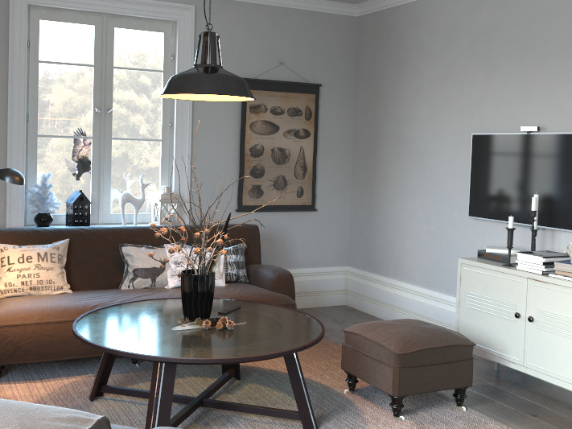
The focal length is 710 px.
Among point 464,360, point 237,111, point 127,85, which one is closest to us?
point 464,360

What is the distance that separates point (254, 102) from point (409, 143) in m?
1.34

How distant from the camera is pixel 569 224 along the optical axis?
4443 mm

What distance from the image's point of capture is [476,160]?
5134mm

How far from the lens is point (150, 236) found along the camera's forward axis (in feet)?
16.8

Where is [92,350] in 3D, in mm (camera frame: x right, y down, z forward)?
(-1157, 810, 4251)

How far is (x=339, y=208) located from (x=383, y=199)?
0.53 metres

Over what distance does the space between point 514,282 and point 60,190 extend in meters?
3.34

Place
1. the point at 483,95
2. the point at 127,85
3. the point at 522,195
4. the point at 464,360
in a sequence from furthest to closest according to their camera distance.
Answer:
the point at 127,85 > the point at 483,95 > the point at 522,195 > the point at 464,360

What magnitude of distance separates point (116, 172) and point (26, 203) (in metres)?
0.72

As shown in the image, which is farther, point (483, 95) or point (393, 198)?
point (393, 198)

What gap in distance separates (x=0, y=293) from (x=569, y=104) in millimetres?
3733

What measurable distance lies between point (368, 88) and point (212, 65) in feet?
9.93

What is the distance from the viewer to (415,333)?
393 centimetres

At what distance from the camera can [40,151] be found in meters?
5.32

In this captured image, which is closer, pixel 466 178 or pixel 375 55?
pixel 466 178

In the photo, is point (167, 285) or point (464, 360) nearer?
point (464, 360)

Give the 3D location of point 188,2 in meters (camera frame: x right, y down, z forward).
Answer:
(-0.79, -1.72, 5.71)

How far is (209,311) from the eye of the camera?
372 centimetres

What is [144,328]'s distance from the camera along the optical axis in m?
3.59

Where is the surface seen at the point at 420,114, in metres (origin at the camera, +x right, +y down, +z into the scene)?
(1.07, -0.80, 5.73)

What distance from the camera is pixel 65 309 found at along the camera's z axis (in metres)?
4.23

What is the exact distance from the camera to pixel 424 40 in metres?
5.67
